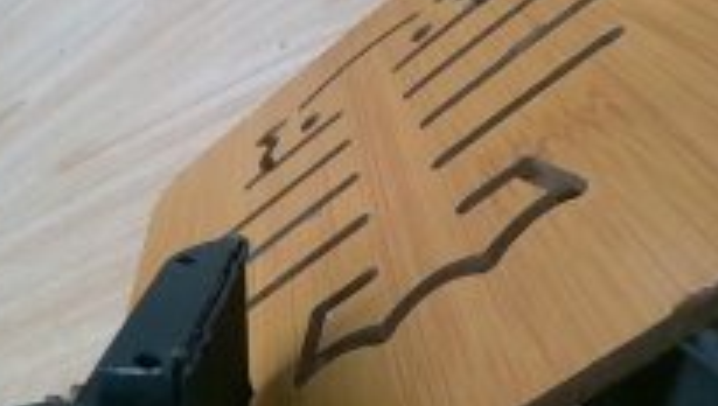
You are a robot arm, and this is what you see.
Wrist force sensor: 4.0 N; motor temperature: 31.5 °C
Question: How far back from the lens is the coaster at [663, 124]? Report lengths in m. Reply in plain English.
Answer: The coaster at [663, 124] sits about 0.083 m away.

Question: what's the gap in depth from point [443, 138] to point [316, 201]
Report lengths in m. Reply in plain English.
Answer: Approximately 0.020 m.

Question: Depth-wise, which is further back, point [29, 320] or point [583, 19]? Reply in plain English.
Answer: Point [29, 320], I'd say.

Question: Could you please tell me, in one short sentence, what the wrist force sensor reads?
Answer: The wrist force sensor reads 4.0 N.

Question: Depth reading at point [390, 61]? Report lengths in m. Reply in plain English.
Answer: I'd say 0.160 m.

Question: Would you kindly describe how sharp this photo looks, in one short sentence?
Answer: The photo looks soft and slightly blurry.

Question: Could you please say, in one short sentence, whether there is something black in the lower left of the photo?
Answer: Yes, there is a black object in the lower left.

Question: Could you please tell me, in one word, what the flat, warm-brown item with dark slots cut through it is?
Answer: Board

